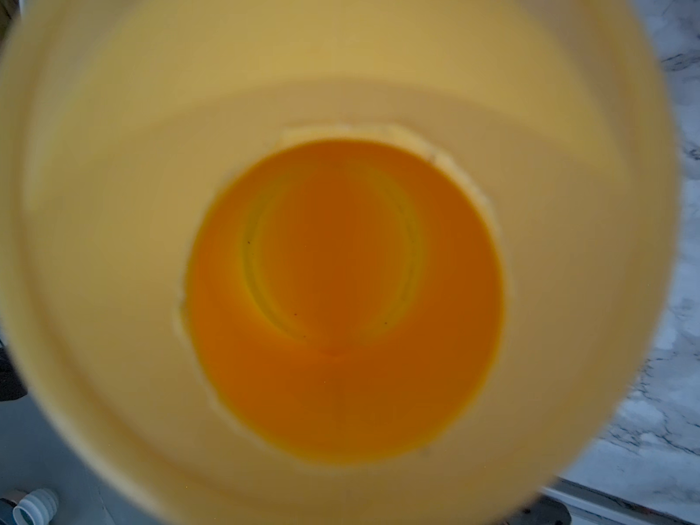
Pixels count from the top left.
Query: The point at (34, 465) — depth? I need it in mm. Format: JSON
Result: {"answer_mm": 517}
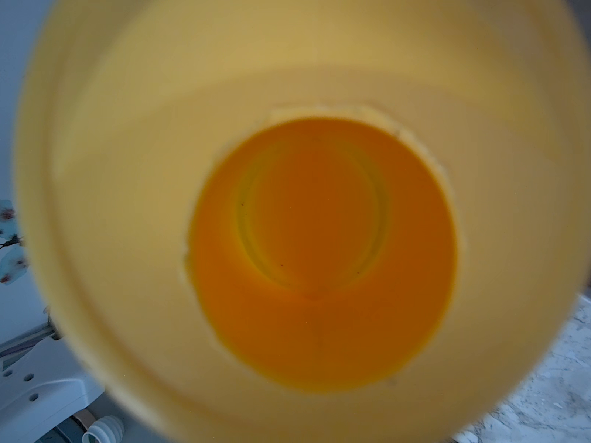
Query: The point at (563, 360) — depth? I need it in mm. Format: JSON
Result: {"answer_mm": 250}
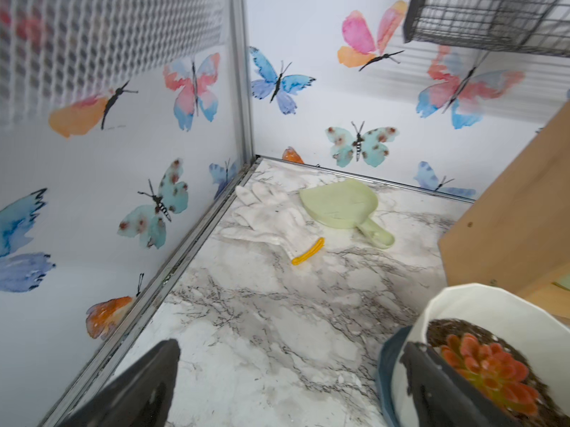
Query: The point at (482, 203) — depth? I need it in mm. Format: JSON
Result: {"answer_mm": 337}
